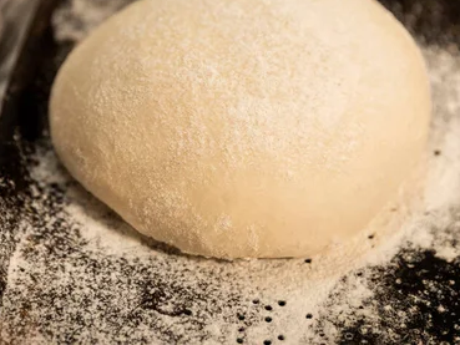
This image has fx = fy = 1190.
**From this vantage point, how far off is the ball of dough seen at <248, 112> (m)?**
0.678 m.

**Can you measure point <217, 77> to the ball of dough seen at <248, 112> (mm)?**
28 mm.

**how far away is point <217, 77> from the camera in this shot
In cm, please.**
68.9 cm.

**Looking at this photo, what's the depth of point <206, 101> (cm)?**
68.4 cm.

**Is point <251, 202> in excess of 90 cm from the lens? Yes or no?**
No.

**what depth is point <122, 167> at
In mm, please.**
697 mm.

